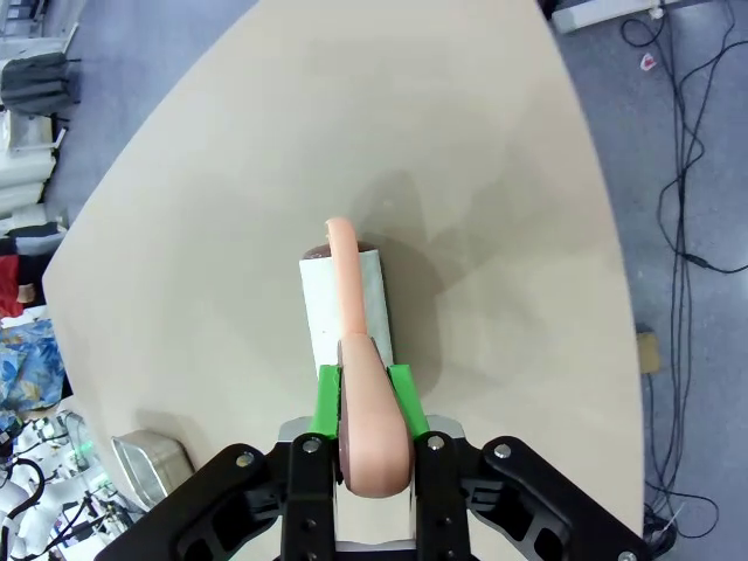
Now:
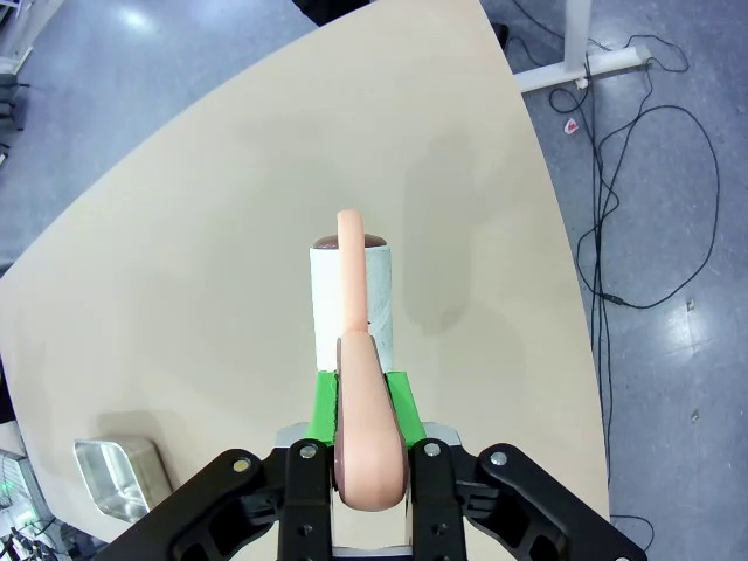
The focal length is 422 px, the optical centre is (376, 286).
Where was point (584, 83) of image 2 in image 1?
[659, 13]
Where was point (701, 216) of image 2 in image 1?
out of view
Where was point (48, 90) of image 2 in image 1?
[100, 61]
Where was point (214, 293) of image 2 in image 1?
[211, 309]
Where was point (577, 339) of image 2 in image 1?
[620, 417]
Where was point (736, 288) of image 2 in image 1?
out of view
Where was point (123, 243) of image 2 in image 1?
[131, 247]
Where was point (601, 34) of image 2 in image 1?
out of view
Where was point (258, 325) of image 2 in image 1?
[254, 349]
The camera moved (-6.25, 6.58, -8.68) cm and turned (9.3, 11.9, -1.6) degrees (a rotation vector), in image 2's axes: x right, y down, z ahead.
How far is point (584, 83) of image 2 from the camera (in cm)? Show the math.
Same point in image 1: (659, 13)
Lens distortion: too large to triangulate
Depth by eye: about 98.8 cm
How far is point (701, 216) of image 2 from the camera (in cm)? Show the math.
Same point in image 1: out of view, so can't triangulate
Depth by eye: about 91.4 cm
